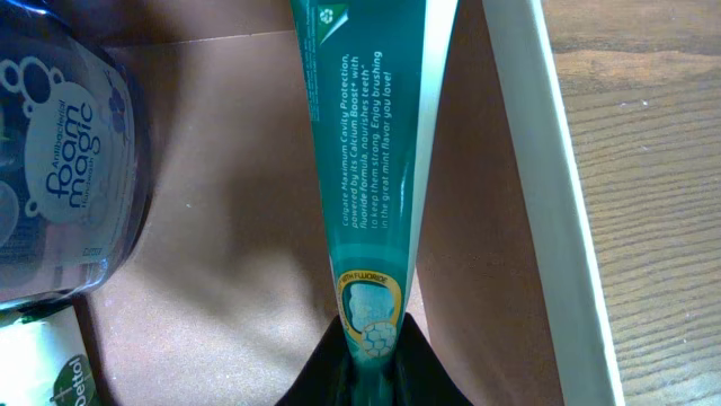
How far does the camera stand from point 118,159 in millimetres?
106

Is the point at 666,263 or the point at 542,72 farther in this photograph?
the point at 666,263

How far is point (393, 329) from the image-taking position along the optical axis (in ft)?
0.225

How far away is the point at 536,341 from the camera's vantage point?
0.267 ft

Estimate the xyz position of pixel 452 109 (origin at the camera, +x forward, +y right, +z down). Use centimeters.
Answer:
(9.7, 2.4, -2.5)

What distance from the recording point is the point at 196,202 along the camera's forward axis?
13.6 cm

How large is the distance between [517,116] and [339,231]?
0.140ft

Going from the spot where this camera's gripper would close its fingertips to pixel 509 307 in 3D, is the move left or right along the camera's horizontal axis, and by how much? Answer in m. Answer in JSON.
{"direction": "right", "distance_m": 0.037}

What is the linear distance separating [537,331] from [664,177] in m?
0.158

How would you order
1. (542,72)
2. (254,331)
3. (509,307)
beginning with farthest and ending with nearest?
(254,331), (509,307), (542,72)

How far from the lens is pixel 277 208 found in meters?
0.141

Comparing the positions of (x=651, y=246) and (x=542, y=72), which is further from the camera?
(x=651, y=246)

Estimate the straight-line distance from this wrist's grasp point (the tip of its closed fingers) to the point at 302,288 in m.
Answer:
0.052

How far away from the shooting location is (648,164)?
0.592 ft

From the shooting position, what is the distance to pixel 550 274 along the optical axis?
0.240ft

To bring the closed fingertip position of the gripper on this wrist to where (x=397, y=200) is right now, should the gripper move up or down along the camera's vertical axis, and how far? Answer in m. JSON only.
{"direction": "up", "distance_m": 0.034}

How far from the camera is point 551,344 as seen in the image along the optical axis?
77mm

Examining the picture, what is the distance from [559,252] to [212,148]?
0.120 m

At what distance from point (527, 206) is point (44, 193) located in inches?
3.96

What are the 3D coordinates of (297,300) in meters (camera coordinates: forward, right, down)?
(0.141, -0.025, 0.037)

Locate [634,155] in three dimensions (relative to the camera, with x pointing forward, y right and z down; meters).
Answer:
(0.179, 0.135, -0.024)

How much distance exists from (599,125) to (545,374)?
14.3cm

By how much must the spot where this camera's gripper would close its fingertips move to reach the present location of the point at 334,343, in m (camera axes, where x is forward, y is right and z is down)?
(-0.017, -0.005, -0.004)

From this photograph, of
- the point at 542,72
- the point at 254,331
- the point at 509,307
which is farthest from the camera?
the point at 254,331

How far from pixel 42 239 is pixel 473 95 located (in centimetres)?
10.1

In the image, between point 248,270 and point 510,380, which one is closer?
point 510,380

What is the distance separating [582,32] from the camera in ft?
0.581
